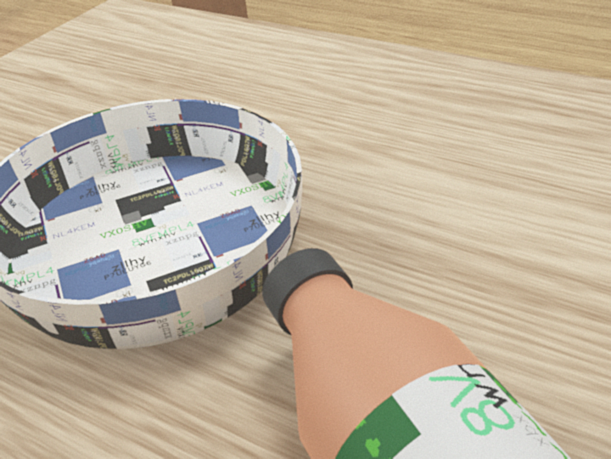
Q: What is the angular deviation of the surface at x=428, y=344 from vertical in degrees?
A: Roughly 72°.
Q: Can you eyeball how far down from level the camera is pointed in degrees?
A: Roughly 40°.
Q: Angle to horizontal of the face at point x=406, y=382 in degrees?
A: Roughly 10°.
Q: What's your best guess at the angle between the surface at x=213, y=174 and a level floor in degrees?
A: Roughly 0°.
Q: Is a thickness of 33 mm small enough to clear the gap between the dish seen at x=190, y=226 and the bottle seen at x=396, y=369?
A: No.
